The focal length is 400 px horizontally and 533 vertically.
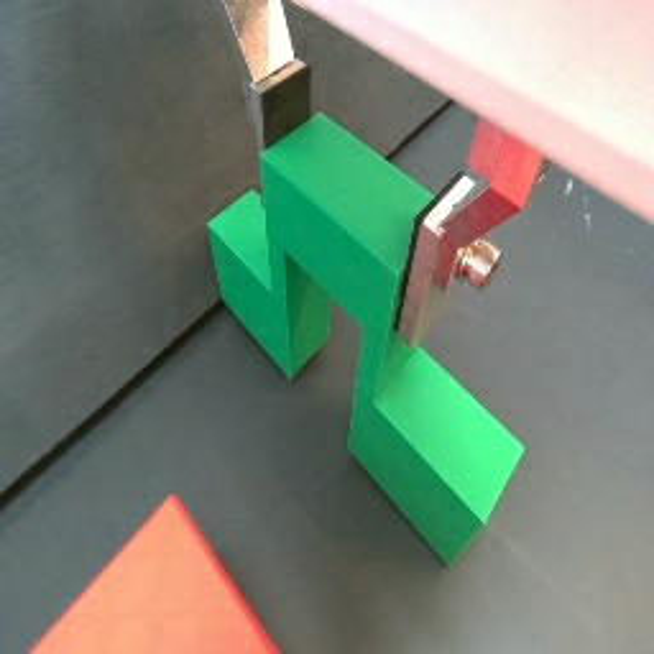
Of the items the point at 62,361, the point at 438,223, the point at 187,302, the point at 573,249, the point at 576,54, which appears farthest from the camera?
the point at 573,249

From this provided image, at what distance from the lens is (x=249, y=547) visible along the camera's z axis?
0.593ft

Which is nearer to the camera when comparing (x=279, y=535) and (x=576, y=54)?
(x=576, y=54)

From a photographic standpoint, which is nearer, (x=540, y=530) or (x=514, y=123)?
(x=514, y=123)

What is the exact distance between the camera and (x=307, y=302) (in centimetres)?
20.8

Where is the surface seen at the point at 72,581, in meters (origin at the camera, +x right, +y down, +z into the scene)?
(-0.109, 0.083, 0.175)

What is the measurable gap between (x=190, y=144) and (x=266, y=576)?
181mm

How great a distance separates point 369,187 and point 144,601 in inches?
4.98

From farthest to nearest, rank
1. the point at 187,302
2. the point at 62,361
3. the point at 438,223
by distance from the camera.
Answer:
the point at 187,302
the point at 62,361
the point at 438,223

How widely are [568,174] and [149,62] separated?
1.007 ft

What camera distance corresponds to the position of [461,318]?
244 millimetres

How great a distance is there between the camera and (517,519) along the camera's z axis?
184 mm

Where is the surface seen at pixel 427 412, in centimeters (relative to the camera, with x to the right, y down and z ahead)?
(4.7, 2.7, 17.2)

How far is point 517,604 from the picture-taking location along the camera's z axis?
0.167 metres

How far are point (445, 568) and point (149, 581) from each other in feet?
0.401

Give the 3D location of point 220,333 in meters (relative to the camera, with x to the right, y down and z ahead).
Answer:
(-0.059, 0.002, 0.242)

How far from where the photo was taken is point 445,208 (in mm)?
114

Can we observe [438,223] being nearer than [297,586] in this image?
Yes

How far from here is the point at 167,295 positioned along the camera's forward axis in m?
0.224

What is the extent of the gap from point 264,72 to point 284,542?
148 millimetres

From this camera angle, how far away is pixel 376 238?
133 millimetres

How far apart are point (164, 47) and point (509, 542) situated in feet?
0.868

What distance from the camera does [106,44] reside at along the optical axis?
21.0cm
